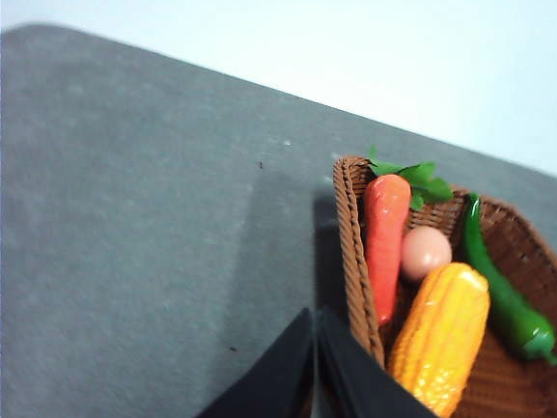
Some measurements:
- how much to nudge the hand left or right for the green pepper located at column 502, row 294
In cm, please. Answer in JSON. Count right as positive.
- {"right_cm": 14.5}
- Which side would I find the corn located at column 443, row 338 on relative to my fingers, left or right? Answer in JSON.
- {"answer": "right"}
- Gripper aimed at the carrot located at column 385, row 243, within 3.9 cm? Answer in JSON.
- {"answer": false}
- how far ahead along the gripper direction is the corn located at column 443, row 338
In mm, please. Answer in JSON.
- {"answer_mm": 104}
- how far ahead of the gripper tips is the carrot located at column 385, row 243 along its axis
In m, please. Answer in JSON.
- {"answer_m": 0.201}
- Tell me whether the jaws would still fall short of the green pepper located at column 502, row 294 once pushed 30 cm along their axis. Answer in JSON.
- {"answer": false}
